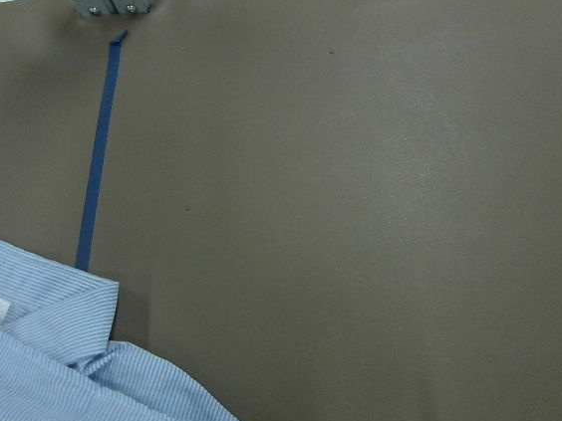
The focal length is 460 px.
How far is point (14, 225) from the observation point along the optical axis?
348 mm

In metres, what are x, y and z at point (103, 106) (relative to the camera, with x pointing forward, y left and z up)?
(0.381, 0.145, 0.085)

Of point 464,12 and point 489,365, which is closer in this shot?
point 489,365

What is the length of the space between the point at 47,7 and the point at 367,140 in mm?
317

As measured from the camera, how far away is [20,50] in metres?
0.411

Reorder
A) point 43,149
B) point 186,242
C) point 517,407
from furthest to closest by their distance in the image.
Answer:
point 43,149
point 186,242
point 517,407

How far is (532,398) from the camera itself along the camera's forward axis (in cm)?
27.3

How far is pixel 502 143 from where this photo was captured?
1.109 ft

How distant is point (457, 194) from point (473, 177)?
18 mm

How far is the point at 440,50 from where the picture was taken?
374mm

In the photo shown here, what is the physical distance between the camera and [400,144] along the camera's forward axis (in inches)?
13.58

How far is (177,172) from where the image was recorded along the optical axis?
13.86 inches

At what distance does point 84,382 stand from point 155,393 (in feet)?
0.155

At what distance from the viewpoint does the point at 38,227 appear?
1.134 feet

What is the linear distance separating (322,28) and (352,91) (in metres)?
0.068

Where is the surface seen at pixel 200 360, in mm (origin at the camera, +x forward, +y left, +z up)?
(299, 52, -98)

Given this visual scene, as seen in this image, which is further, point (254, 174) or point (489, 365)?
point (254, 174)

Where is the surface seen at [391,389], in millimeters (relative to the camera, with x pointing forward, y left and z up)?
(281, -68, -111)

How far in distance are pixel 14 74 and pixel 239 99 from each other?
7.89 inches

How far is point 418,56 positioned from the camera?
37.3 centimetres

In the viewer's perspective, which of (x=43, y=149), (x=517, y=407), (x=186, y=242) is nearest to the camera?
(x=517, y=407)

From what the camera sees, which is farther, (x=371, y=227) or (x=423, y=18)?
(x=423, y=18)

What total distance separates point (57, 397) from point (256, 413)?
12.8cm
